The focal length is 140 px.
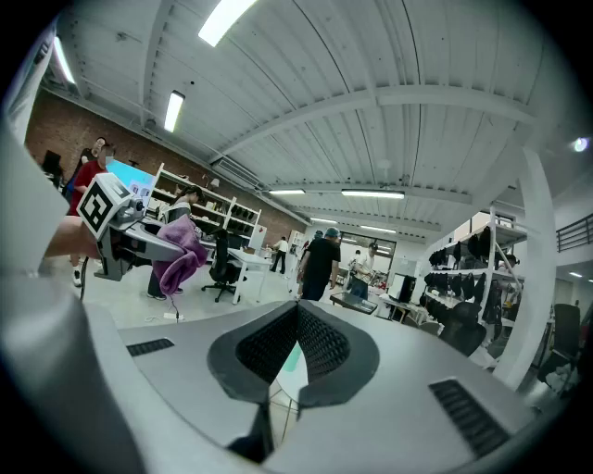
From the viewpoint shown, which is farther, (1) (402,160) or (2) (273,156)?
(2) (273,156)

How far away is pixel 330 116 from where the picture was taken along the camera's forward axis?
153.4 centimetres

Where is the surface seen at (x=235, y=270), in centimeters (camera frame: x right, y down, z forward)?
(-105.1, 66.4, 224.3)

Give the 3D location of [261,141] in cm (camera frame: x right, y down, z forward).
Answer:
(-69.3, -175.9, 241.3)

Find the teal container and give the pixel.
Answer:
[288, 360]

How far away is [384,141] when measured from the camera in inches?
63.30

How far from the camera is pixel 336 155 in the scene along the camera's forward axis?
7.546 ft

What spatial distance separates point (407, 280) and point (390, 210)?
2399 millimetres

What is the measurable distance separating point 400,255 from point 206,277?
6.41 metres

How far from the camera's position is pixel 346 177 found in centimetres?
286.3

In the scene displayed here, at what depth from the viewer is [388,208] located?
11.670ft

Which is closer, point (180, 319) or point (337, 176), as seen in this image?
point (180, 319)

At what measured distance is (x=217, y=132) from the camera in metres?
2.32

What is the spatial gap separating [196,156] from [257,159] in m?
2.09

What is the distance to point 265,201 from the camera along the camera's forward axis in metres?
5.38

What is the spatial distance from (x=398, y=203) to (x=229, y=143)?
424.7 cm

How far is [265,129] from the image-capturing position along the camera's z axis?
1838mm

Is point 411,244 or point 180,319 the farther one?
point 411,244
